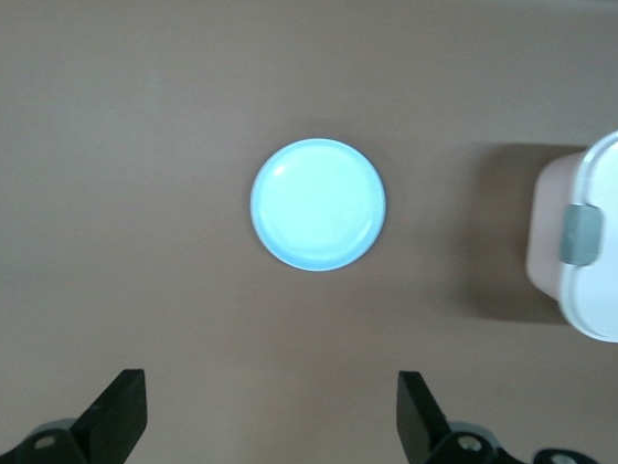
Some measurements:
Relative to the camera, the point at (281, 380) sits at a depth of 65 cm.
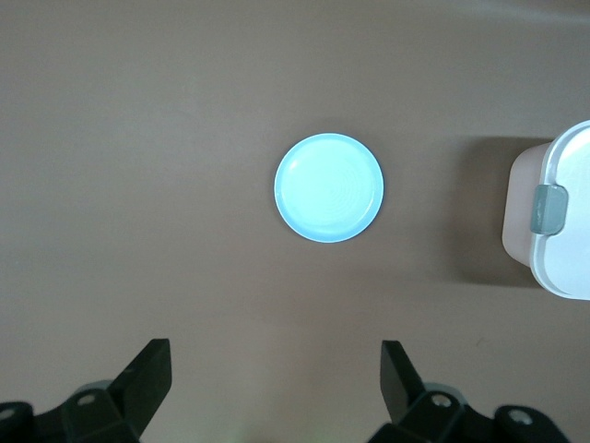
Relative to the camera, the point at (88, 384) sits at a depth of 71 cm.
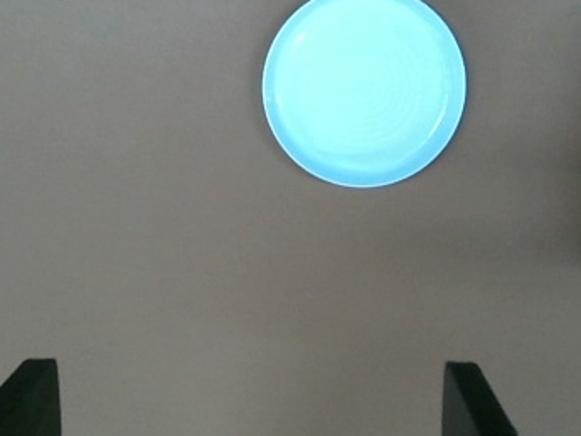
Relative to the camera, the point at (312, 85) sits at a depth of 60 cm.
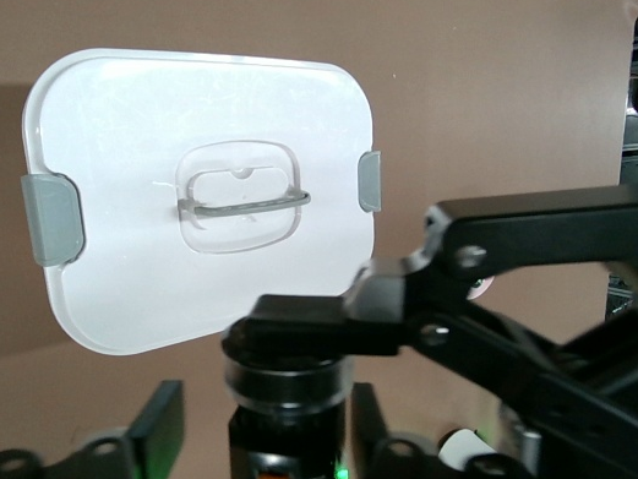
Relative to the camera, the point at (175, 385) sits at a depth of 16 cm.
